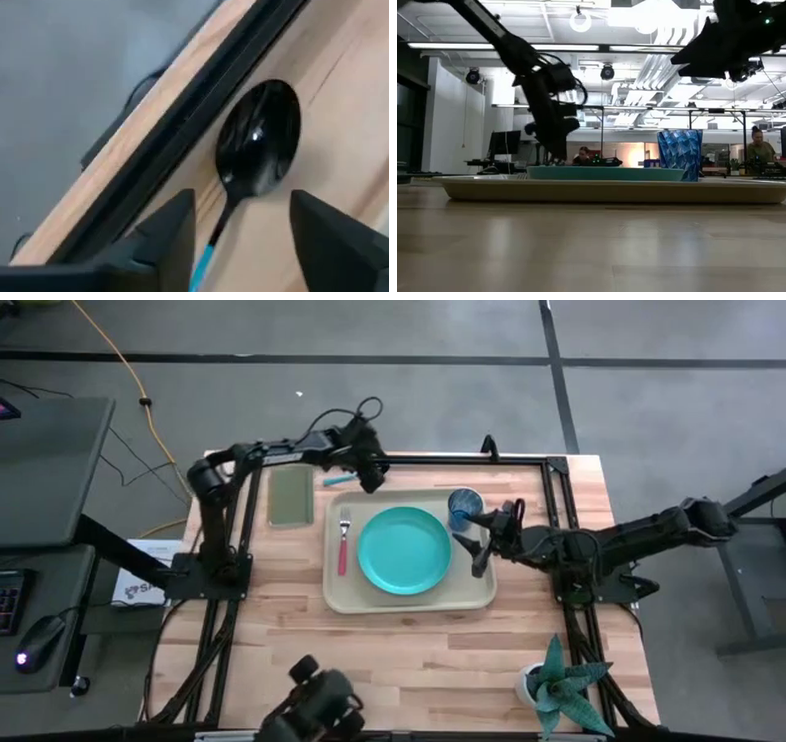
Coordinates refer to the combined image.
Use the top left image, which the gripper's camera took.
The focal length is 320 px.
> How far does the dark bowl at column 260, row 146 lie from the point of view of this shot?
A) 33.5 cm
B) 16.0 cm
B
> The point at column 88, row 30 and the handle at column 206, row 257: which one is nearer to the camera?
A) the point at column 88, row 30
B) the handle at column 206, row 257
B
> Tell me how far it is between the dark bowl at column 260, row 146 and the handle at column 206, row 257.
A) 6.5 cm
B) 3.0 cm
A
> Is the point at column 304, row 163 out past 37 cm from the camera?
A) Yes
B) No
B
> distance from camera to the point at column 60, row 285?
A) 8.2 cm
B) 3.6 cm
C) 2.4 cm
D) 5.4 cm
B
